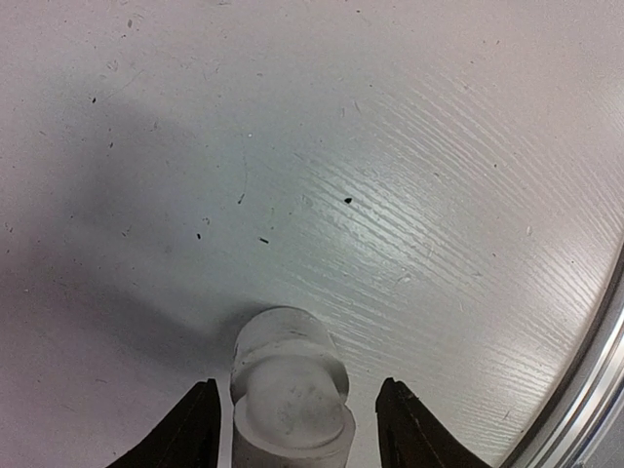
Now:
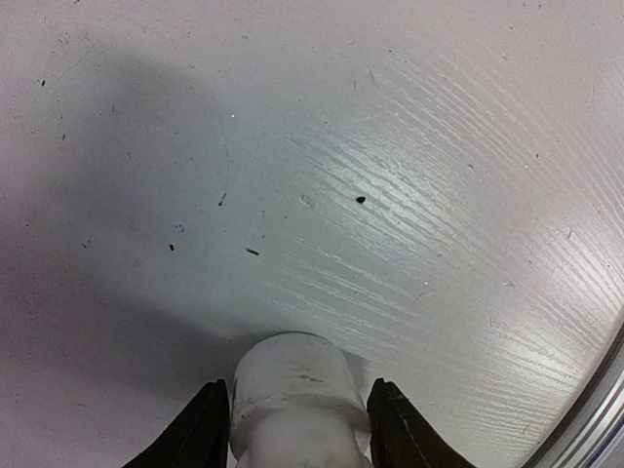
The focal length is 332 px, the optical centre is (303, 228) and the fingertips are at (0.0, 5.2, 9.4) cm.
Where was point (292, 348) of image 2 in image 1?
[285, 316]
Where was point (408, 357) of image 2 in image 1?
[391, 334]
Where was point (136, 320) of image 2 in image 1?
[163, 298]
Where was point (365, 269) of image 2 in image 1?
[352, 256]
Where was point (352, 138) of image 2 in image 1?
[341, 153]
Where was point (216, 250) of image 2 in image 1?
[235, 238]
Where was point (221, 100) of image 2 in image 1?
[241, 123]
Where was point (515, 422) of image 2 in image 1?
[495, 407]
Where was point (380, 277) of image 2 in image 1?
[364, 263]
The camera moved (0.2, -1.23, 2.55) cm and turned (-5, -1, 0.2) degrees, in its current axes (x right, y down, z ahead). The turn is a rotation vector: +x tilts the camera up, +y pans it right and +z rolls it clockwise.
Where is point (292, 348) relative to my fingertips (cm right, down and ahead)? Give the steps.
Same point in image 1: (285, 316)
Lens distortion: small
Corrected for the turn = (285, 316) rotated by (5, 1, -0.2) degrees = (291, 286)
Shift in y = 286 − 348 = -62 px
Pixels from centre = 286 − 228 = 58 px
Depth = (focal length × move down − pixels from centre × move ahead) / shift = (332 × (-1.23) − 58 × 2.55) / (-62) = (-408.36 − 147.9) / (-62) = -556.26 / (-62) = 9.0 cm
Right of the camera ≈ -0.3 cm
Down from the camera ≈ 3.4 cm
From the fingertips = (right, down, depth) − fingertips = (-0.3, 3.4, 9.0) − (0.0, 5.2, 9.4) = (-0.3, -1.8, -0.4) cm
Would the fingertips close on that exact spot? maybe
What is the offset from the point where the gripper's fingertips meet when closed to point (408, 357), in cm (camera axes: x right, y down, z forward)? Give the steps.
Same point in image 1: (391, 334)
Lens distortion: noticeable, but triangulation still works here
Corrected for the turn = (391, 334) rotated by (5, 1, -0.2) degrees = (395, 303)
Shift in y = 303 − 357 = -54 px
Pixels from centre = 303 − 228 = 75 px
Depth = (focal length × move down − pixels from centre × move ahead) / shift = (332 × (-1.23) − 75 × 2.55) / (-54) = (-408.36 − 191.25) / (-54) = -599.61 / (-54) = 11.1 cm
Right of the camera ≈ 3.8 cm
Down from the camera ≈ 4.7 cm
From the fingertips = (right, down, depth) − fingertips = (3.8, 4.7, 11.1) − (0.0, 5.2, 9.4) = (3.8, -0.5, 1.7) cm
Would the fingertips close on that exact spot? no
